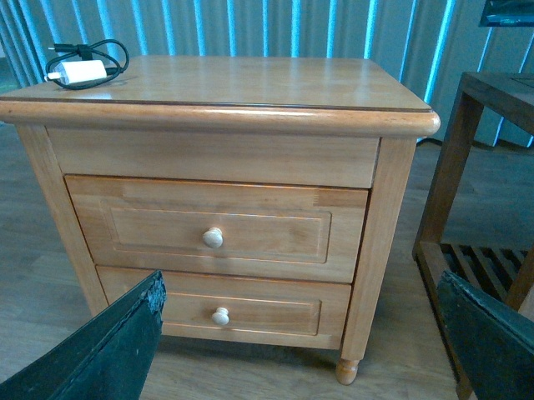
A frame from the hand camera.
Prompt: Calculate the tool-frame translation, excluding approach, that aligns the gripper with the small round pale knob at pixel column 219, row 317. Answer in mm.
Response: The gripper should go 82 mm to the left and 333 mm down.

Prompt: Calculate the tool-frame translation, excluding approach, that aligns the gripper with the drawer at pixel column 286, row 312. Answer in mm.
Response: The in-plane displacement from the gripper axis to the drawer at pixel column 286, row 312 amounts to 20 mm to the right and 329 mm down.

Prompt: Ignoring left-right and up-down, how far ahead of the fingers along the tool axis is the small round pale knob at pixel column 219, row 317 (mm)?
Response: Close to 275 mm.

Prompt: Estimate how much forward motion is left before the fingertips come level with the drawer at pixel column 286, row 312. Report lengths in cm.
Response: 28.1 cm in the pointing direction.

